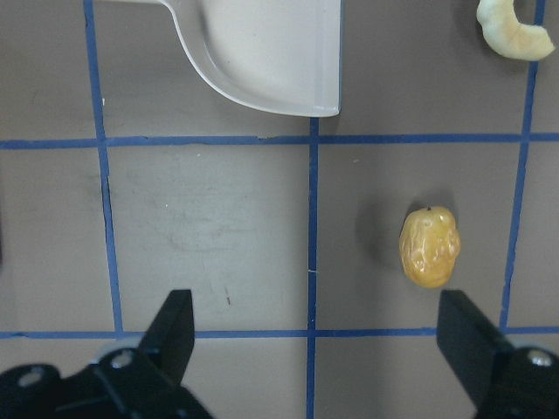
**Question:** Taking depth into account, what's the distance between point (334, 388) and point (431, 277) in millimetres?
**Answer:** 185

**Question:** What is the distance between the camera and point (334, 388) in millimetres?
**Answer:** 494

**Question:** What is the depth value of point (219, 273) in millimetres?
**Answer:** 472

